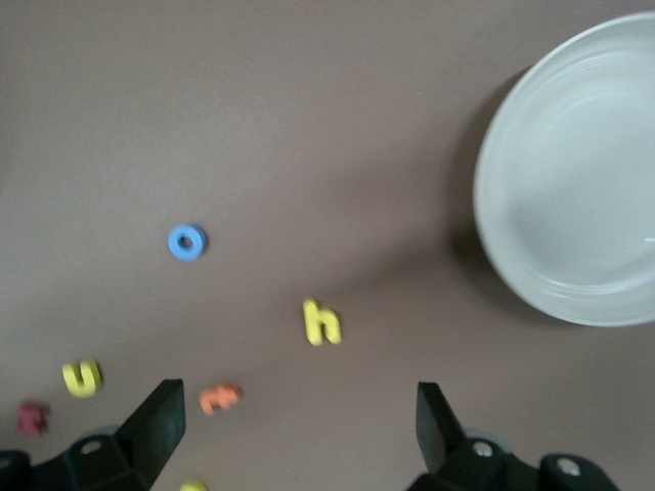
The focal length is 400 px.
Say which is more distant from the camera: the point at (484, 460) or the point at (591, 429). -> The point at (591, 429) lies farther out.
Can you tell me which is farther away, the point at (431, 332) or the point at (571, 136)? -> The point at (431, 332) sits farther back.
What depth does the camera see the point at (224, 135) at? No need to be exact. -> Somewhere near 11 in.
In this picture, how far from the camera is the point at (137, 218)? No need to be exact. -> 11 in from the camera.
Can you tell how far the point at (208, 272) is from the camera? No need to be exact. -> 12 in.
